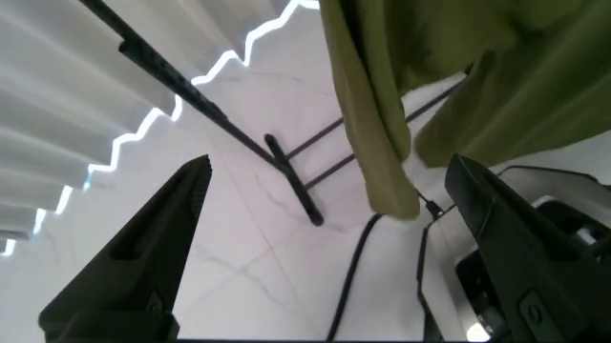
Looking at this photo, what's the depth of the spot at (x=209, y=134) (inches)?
51.3 inches

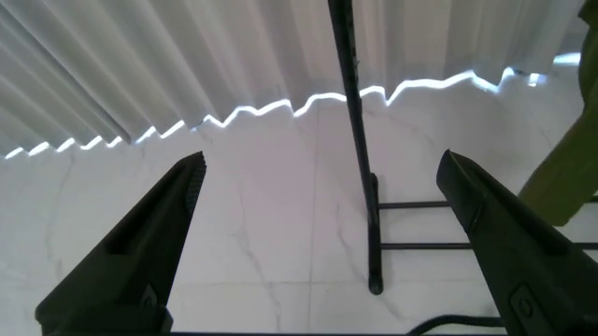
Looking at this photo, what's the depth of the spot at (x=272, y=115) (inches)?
55.8 inches

